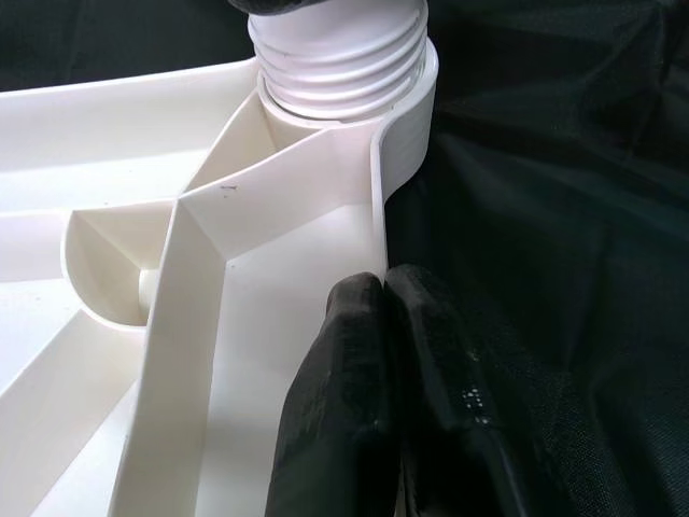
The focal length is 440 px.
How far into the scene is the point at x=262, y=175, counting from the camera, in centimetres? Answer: about 14.4 centimetres
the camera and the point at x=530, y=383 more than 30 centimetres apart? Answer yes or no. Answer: no
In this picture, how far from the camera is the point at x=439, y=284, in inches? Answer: about 3.3 inches
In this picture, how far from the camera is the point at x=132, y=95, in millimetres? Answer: about 175 millimetres
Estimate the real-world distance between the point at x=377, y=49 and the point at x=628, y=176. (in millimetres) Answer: about 103 millimetres
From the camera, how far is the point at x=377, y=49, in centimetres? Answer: about 11.5 centimetres
